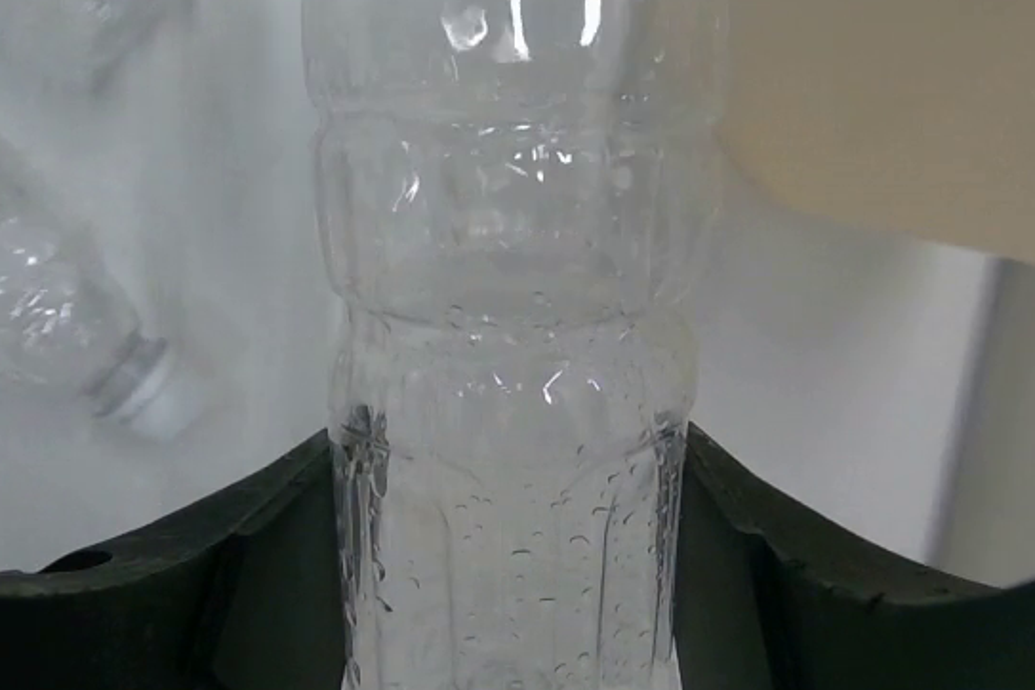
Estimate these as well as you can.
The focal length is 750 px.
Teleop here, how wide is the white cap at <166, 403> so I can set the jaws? 2.8 cm
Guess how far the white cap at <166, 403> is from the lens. 25.4 cm
